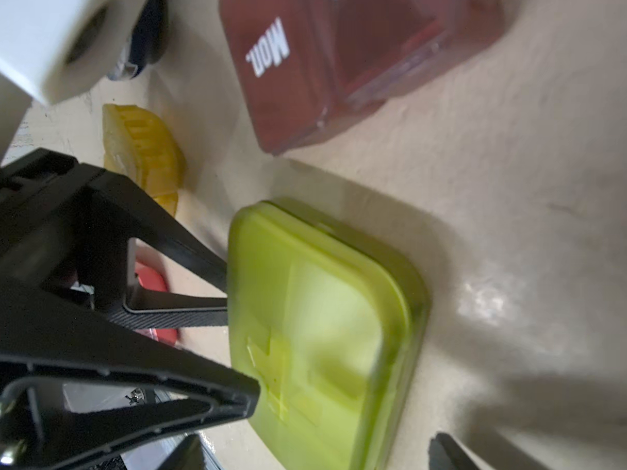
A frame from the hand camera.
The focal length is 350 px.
> depth from camera for the point at (x=361, y=234)
[centimetres]
10.5
> The point at (x=111, y=277) further away than the point at (x=204, y=408)? (Y/N)
Y
> As seen in the photo, which lies farther from the camera: the point at (x=589, y=174) or the point at (x=57, y=182)?
point at (x=57, y=182)
> What is the distance between the camera and the point at (x=509, y=128) (centimetres)?
7.0
